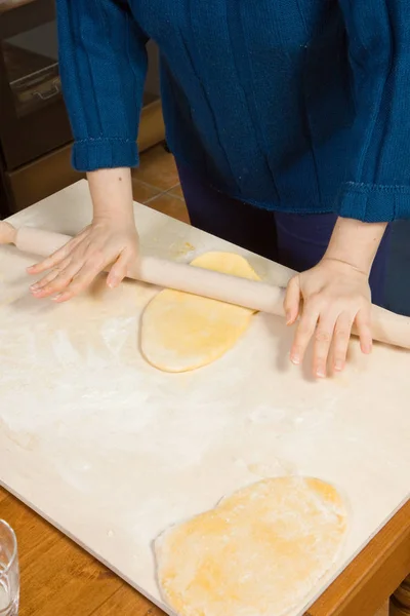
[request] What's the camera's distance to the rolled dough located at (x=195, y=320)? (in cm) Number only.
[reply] 146
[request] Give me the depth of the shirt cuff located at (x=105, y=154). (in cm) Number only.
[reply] 155
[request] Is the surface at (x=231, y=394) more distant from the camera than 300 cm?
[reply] no
